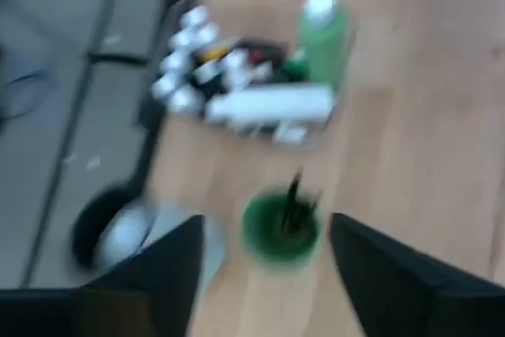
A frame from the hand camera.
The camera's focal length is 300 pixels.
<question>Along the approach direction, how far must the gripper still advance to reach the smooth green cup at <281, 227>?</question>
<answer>0.200 m</answer>
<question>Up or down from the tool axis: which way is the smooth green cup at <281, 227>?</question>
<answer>Down</answer>
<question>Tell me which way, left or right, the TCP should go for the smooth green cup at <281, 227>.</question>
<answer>Right</answer>
